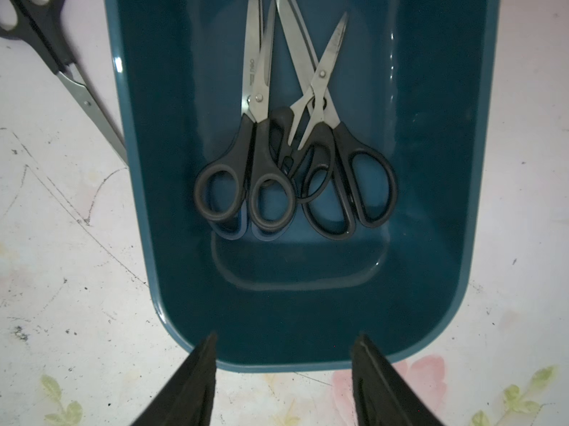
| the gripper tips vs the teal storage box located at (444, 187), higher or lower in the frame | Lower. |
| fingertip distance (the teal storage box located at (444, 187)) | 0.11 m. |
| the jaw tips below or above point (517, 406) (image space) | Above. |
